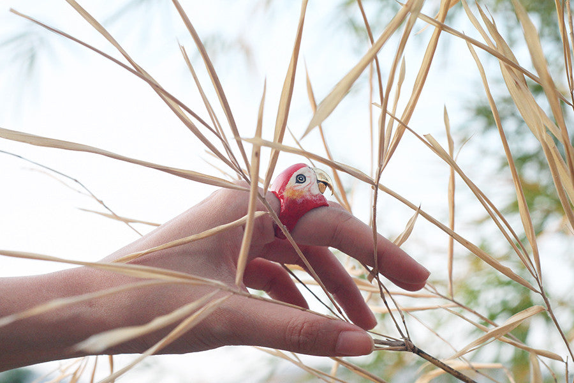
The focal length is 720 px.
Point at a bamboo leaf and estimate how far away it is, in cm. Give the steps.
Pixel: (252, 198)
Opposite edges: (239, 284), (266, 83)
Span in pixels = √((266 − 239)² + (284 − 83)²) = 203 px
True span ≈ 9.2 cm
Distance = focal length × true span ÷ span in pixels = 720 × 9.2 ÷ 203 = 32.6 cm
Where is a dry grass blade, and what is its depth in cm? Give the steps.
Pixel: (513, 172)
Opposite edges: (469, 44), (538, 274)
Span in pixels = √((538 − 469)² + (274 − 44)²) = 240 px
True span ≈ 13.0 cm
Distance = focal length × true span ÷ span in pixels = 720 × 13.0 ÷ 240 = 39.0 cm
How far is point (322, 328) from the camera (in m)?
0.415
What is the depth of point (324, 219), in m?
0.516
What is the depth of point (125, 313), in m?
0.454
